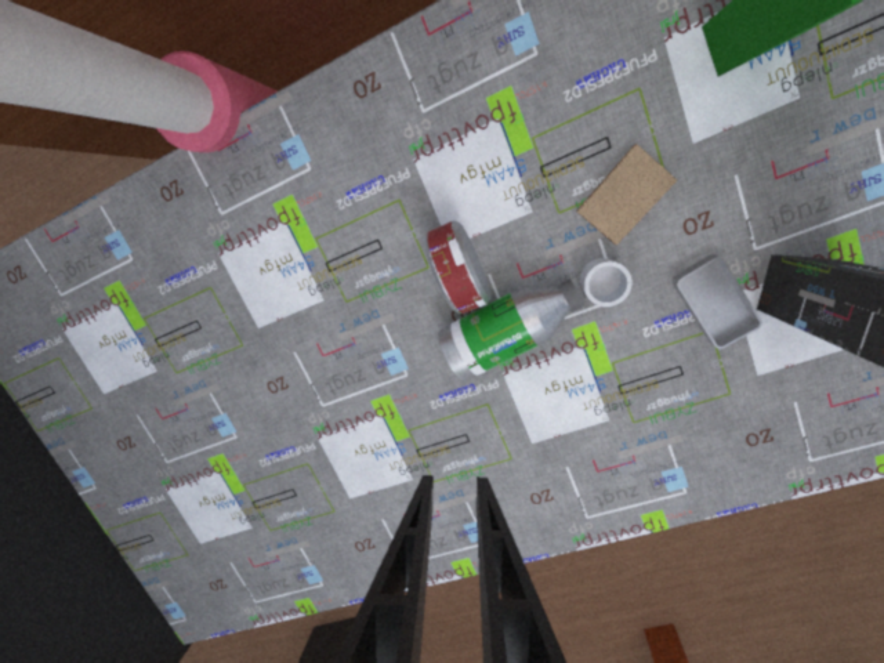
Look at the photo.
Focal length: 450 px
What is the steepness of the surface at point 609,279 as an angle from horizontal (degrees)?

0

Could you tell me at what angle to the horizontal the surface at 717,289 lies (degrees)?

0

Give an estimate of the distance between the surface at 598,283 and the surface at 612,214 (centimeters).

6.8

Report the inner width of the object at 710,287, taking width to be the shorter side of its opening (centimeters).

4.3

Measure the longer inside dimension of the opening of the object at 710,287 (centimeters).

8.1

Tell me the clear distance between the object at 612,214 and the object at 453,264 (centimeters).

10.5

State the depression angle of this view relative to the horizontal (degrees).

72

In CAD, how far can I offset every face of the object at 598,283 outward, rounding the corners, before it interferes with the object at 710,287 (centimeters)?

4.8

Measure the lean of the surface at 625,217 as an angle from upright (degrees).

90

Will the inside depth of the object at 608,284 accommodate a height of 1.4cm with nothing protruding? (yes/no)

Yes

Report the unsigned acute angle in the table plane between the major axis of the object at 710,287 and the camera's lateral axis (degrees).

53

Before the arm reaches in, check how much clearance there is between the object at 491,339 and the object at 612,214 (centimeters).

5.3

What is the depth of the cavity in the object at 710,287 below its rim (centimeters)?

1.4

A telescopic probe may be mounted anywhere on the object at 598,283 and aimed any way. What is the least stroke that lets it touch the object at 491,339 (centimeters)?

0.6

